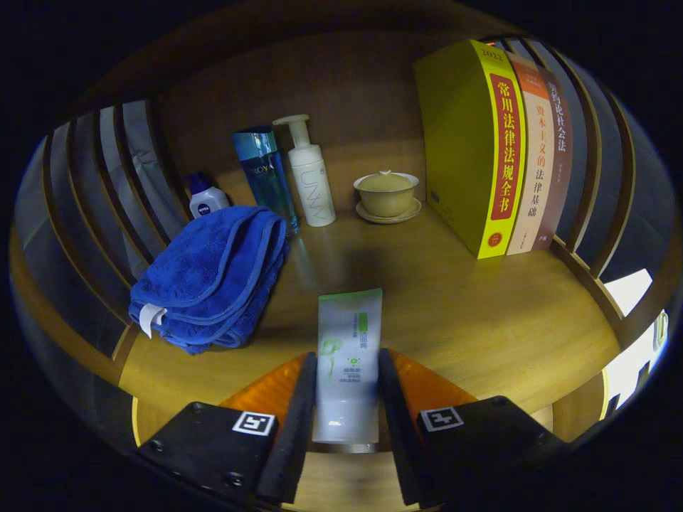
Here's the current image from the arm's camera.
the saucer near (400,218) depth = 28.5 cm
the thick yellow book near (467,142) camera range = 17.1 cm
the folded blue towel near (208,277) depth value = 17.5 cm
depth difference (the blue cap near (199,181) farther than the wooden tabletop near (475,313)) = 12.2 cm
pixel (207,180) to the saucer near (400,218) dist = 29.0 cm
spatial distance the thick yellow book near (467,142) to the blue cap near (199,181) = 34.8 cm
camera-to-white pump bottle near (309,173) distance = 27.8 cm
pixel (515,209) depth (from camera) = 17.3 cm
